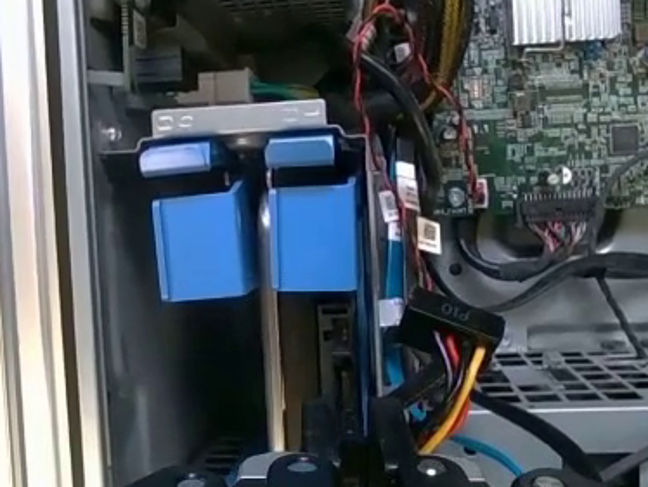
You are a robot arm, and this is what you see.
**What's the camera depth reading for the surface at column 285, row 345? No need to be exact.**
18 cm

**How long would a straight line from the surface at column 285, row 345 to the surface at column 217, row 425 be? No need to be exact.**
12 cm

**What distance is the surface at column 217, row 425 from the camera at? No need to be exact.**
28 cm

**Give the depth of the surface at column 583, row 323 relative to the camera. No need to be exact.**
31 cm

